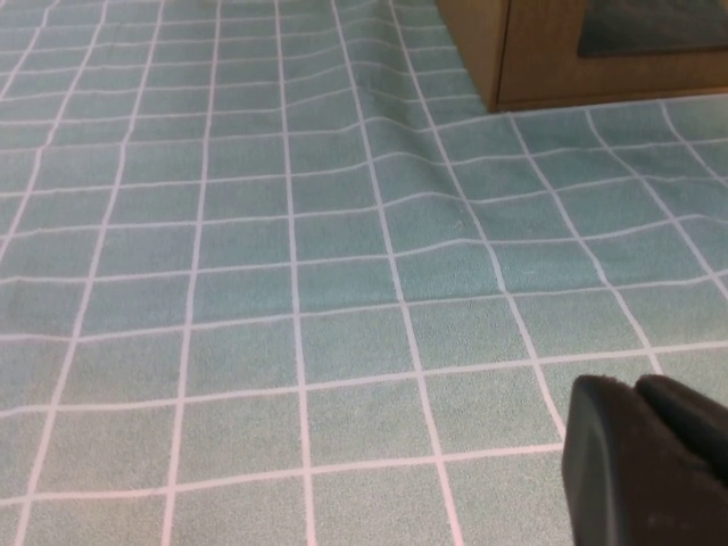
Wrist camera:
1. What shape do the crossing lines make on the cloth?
Squares, in a grid
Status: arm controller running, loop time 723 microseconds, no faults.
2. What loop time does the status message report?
723 microseconds
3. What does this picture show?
A green cloth with a white grid pattern is spread over a surface, with part of a brown, wooden-looking object at the top right and a dark gripper at the bottom right.
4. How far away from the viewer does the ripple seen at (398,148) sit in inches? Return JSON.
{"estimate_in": 16}
